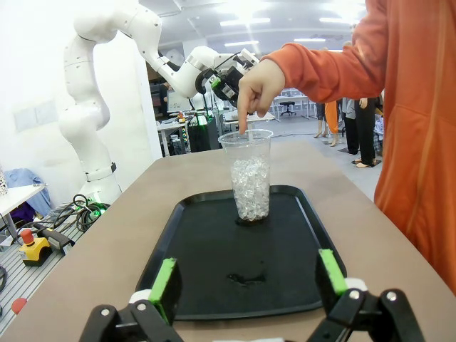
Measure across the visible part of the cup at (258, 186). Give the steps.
True size ≈ 14.3 cm
Endpoints: (244, 133), (267, 216)
Size in the image = √((267 − 244)² + (216 − 133)²) = 86 px
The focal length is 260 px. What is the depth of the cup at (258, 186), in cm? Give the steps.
Depth = focal length × true size / size in the image = 260 × 14.3 / 86 = 43.2 cm
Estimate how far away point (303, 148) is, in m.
0.78
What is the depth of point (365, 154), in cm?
290.9
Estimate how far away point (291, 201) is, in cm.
46.5
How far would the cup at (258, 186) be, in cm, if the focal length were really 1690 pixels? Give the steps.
Depth = focal length × true size / size in the image = 1690 × 14.3 / 86 = 281.0 cm
